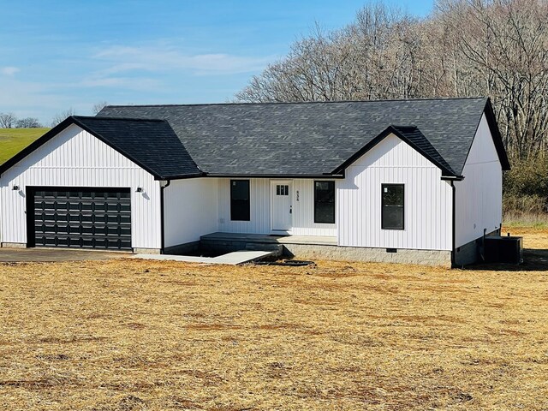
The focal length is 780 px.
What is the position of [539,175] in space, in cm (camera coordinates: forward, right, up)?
(4175, 1416, 162)

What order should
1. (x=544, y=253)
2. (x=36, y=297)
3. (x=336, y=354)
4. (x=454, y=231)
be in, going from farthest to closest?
(x=544, y=253) → (x=454, y=231) → (x=36, y=297) → (x=336, y=354)

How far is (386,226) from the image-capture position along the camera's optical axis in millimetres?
24703

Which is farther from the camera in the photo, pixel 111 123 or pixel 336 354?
pixel 111 123

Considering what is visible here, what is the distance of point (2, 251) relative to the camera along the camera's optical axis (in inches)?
1045

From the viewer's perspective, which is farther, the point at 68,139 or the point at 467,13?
the point at 467,13

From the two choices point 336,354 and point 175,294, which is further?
point 175,294

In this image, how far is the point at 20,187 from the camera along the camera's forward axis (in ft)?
89.2

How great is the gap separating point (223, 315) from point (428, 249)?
10414mm

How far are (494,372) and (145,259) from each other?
48.6ft

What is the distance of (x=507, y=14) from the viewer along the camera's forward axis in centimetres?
5016

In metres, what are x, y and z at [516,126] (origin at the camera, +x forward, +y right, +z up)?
(48.38, 14.98, 4.89)

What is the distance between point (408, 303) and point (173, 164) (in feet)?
38.9

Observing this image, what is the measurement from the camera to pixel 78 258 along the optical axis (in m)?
24.7

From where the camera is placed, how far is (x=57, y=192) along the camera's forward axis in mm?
26828

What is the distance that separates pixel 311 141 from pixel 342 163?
10.4 feet

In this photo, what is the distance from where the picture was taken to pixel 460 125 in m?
26.1

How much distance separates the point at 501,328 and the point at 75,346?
305 inches

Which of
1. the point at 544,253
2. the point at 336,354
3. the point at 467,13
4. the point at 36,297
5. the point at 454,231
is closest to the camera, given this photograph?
the point at 336,354

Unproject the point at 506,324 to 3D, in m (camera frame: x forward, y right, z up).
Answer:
(15.14, 4.49, -2.29)

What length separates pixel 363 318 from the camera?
50.6ft

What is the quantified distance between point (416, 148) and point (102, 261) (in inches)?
401

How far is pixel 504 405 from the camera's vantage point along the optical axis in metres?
9.88
